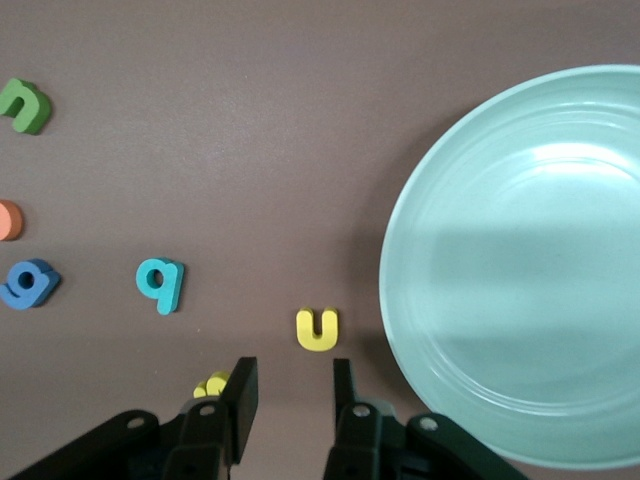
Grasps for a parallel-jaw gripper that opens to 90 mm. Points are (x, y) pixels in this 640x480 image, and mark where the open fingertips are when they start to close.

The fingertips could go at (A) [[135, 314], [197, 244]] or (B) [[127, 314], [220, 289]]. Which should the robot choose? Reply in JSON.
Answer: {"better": "A", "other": "slips"}

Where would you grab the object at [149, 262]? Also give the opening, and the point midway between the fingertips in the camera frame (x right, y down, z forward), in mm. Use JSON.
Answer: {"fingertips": [[124, 273], [198, 292]], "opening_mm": 47, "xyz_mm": [-97, 25, 232]}

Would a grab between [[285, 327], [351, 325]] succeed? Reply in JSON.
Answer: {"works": true}

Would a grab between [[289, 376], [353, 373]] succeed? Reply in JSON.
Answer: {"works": false, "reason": "misses"}

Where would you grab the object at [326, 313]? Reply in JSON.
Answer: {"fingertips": [[279, 325], [357, 327]]}

